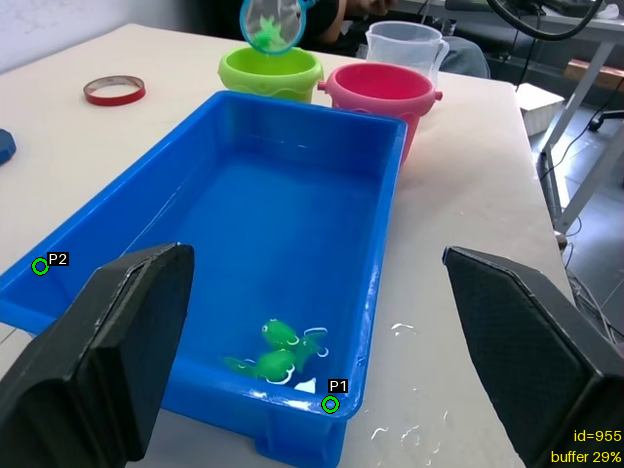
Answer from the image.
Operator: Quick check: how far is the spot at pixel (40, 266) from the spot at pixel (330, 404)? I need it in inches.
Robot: Somewhere around 7.1 inches.
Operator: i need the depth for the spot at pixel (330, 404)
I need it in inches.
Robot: Maybe 6.2 inches.
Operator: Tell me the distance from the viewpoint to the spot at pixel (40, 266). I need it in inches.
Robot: I'd estimate 8.5 inches.
